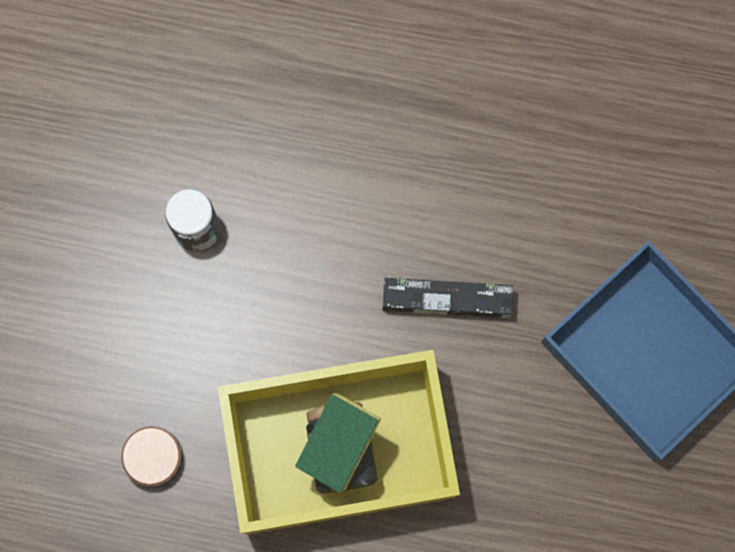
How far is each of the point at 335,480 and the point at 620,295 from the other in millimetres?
511

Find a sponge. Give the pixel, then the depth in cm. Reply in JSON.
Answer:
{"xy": [337, 442], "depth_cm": 200.7}

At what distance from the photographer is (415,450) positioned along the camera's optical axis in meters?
2.13

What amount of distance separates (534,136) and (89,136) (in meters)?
0.67

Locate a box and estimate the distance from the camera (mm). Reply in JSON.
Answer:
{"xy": [447, 297], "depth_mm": 2134}

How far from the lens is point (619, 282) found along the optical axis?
2.18 meters

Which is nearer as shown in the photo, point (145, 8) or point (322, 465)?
point (322, 465)

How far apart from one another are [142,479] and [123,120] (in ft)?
1.77

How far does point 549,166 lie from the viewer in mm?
2213

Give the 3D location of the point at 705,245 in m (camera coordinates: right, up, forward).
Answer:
(0.500, 0.046, 2.192)

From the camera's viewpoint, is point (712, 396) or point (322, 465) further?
point (712, 396)

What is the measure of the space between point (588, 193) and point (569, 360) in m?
0.27

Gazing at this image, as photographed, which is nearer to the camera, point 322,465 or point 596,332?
point 322,465

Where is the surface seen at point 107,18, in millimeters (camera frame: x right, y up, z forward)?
(-395, 391, 2253)

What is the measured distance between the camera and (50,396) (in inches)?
84.41

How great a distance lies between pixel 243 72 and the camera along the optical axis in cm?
223.8

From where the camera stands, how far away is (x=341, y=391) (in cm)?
214.5

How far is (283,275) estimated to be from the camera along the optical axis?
217.9cm

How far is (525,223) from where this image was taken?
2.20 m
